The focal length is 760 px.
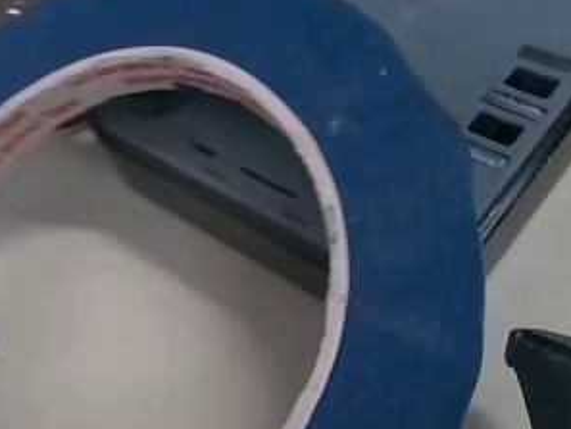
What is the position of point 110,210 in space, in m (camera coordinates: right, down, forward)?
(-0.036, -0.001, 0.153)

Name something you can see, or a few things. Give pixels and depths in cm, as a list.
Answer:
- blue tape roll (150,310): 14.0 cm

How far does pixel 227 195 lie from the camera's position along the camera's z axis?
128 millimetres

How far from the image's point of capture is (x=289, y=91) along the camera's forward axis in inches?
4.56

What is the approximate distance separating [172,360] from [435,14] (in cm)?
7.6

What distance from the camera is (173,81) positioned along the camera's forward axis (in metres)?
0.130

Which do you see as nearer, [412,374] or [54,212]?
[412,374]

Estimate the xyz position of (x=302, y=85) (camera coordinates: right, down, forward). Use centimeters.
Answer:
(0.2, -1.9, 11.6)

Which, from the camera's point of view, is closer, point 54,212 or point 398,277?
point 398,277

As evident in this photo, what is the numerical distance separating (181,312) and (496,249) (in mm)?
55

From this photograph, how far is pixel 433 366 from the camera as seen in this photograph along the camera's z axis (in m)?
0.097

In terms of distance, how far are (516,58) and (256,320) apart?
60 millimetres

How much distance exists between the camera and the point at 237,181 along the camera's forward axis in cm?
12.9

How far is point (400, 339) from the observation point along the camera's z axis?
3.91 inches

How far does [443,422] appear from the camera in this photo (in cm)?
9.5

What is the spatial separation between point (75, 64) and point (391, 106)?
0.055 metres

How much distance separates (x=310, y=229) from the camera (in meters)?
0.120
